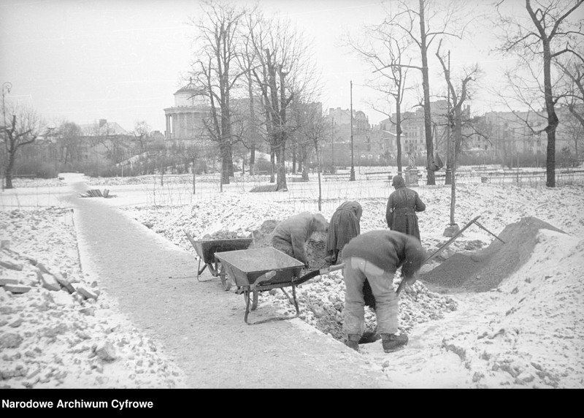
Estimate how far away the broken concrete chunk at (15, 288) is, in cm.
507.4
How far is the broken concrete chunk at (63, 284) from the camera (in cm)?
579.7
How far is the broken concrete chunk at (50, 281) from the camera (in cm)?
559.0
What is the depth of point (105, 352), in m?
3.904
